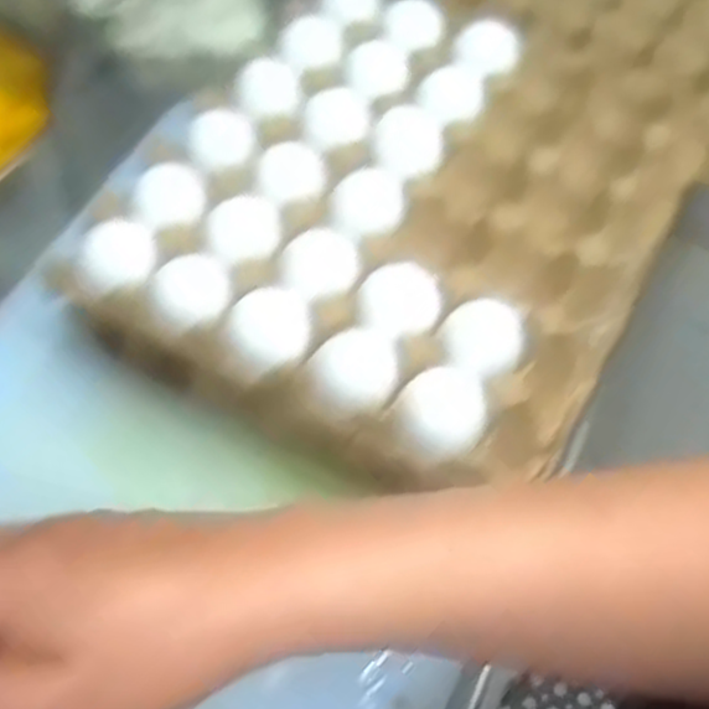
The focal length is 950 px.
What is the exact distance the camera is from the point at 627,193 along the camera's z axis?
52.5 centimetres

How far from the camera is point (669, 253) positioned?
5.370ft

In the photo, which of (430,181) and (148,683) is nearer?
(148,683)

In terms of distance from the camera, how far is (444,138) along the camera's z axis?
1.800 feet

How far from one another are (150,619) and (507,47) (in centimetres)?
43.6

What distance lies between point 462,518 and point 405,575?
0.03 m

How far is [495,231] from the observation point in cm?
51.3

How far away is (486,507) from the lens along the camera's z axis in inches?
12.68

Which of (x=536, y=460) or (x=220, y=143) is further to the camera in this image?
(x=220, y=143)

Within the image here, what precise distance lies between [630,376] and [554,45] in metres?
0.95

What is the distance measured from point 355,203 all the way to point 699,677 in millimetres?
293

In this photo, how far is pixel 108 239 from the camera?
51.0 centimetres

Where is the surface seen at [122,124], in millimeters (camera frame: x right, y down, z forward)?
(-203, -201, 833)

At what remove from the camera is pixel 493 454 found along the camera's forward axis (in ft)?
1.47

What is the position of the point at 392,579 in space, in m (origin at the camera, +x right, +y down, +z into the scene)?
(0.012, 0.072, 0.309)

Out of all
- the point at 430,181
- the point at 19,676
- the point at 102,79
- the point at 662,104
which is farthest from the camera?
the point at 102,79

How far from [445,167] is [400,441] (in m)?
0.17

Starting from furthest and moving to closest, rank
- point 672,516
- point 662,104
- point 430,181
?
1. point 662,104
2. point 430,181
3. point 672,516

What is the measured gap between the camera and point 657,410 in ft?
5.08

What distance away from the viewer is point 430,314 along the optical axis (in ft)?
1.57

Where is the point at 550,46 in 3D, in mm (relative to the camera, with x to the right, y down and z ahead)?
(145, -227, 689)

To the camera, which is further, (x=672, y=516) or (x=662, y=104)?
(x=662, y=104)

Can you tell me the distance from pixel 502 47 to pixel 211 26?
303 millimetres
